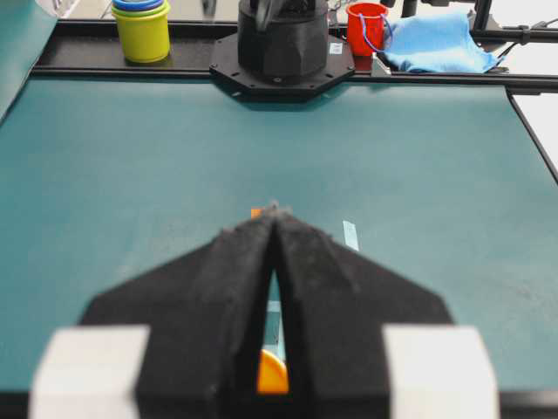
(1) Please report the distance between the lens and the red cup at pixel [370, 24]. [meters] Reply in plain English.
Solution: The range from the camera to the red cup at pixel [370, 24] is 0.894 meters.
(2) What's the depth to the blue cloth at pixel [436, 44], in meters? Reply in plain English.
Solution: Relative to the camera, the blue cloth at pixel [436, 44] sits at a depth of 0.897 meters.
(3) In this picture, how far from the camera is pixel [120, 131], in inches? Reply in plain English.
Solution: Measured from the camera, pixel [120, 131] is 27.7 inches away.
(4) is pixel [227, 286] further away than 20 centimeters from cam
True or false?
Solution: false
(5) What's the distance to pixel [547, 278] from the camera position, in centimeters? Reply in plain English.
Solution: Along the camera's viewing axis, pixel [547, 278] is 52.7 centimeters out.
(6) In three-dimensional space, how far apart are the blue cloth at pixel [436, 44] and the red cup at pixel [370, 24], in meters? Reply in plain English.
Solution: The blue cloth at pixel [436, 44] and the red cup at pixel [370, 24] are 0.113 meters apart.
